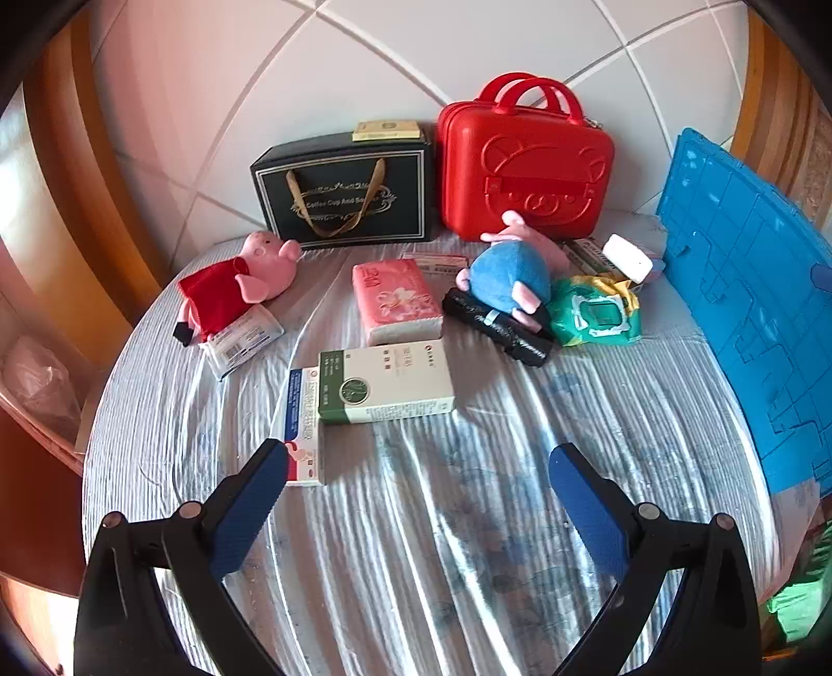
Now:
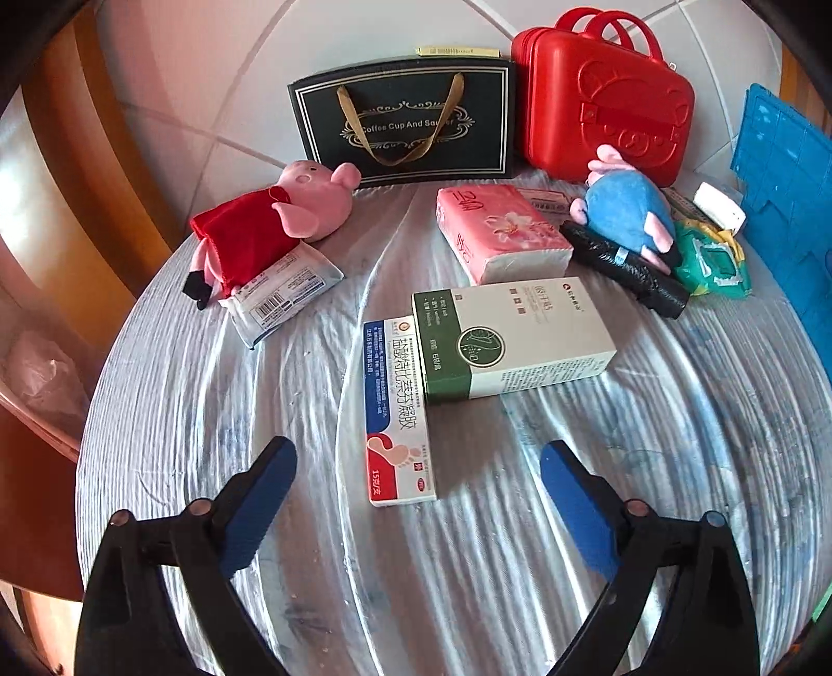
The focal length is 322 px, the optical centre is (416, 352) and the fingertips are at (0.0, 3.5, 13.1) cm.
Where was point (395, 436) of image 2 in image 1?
[299, 443]
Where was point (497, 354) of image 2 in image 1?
[364, 396]
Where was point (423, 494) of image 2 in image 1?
[311, 479]
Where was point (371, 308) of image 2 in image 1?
[298, 358]
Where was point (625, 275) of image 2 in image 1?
[493, 333]
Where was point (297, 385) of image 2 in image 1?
[249, 408]
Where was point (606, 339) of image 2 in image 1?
[448, 387]
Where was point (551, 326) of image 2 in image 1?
[407, 378]
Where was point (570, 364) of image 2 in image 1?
[417, 405]
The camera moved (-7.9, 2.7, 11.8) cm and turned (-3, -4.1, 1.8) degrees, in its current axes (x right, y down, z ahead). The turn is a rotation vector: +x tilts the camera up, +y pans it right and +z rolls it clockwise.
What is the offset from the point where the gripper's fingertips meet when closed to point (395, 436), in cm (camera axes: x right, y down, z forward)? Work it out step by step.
Same point in image 1: (299, 443)
Lens distortion: too large to triangulate
Estimated depth ≈ 19.0 cm
Right of the camera = (x - centre x) * depth / focal length = (395 - 416) * 19.0 / 322 = -1.2 cm
Down from the camera = (y - centre y) * depth / focal length = (436 - 352) * 19.0 / 322 = 5.0 cm
From the fingertips = (right, down, depth) - fingertips = (-1.2, 5.0, 19.0) - (0.0, 3.5, 13.1) = (-1.2, 1.5, 5.9) cm
Between the fingers? no
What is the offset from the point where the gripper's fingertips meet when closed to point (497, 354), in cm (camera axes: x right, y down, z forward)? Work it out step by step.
Same point in image 1: (364, 396)
Lens distortion: small
Corrected for the turn = (364, 396) rotated by (3, 4.1, -1.8) degrees = (389, 380)
Disparity in x = 389 - 497 = -108 px
Pixels from centre = 389 - 416 = -27 px
Depth = (focal length * move right - pixels from centre * move ahead) / disparity = (322 * (-7.9) - (-27) * 11.8) / (-108) = (-2543.8 - (-318.6)) / (-108) = -2225.2 / (-108) = 20.6 cm
Right of the camera ≈ 5.4 cm
Down from the camera ≈ 0.1 cm
From the fingertips = (right, down, depth) - fingertips = (5.4, 0.1, 20.6) - (0.0, 3.5, 13.1) = (5.4, -3.4, 7.5) cm
Between the fingers? no
